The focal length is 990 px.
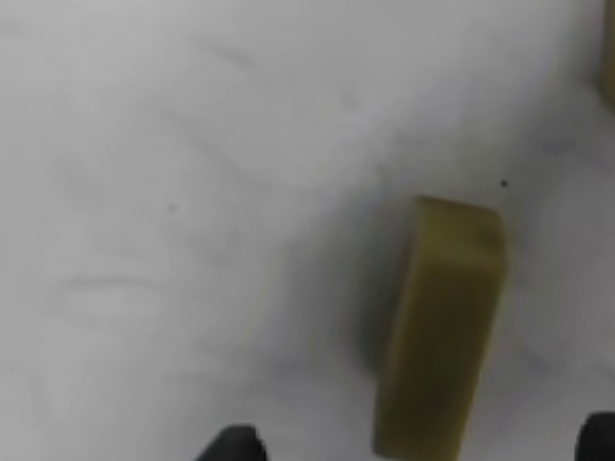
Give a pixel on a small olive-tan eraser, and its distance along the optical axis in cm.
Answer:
(437, 332), 13.1 cm

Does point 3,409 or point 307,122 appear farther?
point 3,409

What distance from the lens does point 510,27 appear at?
0.14 metres

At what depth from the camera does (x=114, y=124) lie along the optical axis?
0.14 m

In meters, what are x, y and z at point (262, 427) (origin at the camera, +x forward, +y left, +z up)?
(0.161, 0.007, -0.032)

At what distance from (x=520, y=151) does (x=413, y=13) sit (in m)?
0.03

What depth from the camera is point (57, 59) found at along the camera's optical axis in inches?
5.62

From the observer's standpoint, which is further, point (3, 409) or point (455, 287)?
point (3, 409)

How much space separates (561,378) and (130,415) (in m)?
0.07

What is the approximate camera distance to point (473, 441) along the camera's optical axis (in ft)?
0.52

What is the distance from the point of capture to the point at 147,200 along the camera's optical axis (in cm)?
14.9

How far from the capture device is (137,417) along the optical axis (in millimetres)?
162

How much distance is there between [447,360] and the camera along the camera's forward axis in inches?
5.19

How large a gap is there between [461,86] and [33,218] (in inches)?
2.54

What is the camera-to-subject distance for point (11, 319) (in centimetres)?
15.8

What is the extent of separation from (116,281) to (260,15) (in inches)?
1.79

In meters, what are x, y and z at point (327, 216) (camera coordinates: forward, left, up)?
(0.147, -0.003, 0.002)

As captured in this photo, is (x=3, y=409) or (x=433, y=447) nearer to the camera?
(x=433, y=447)
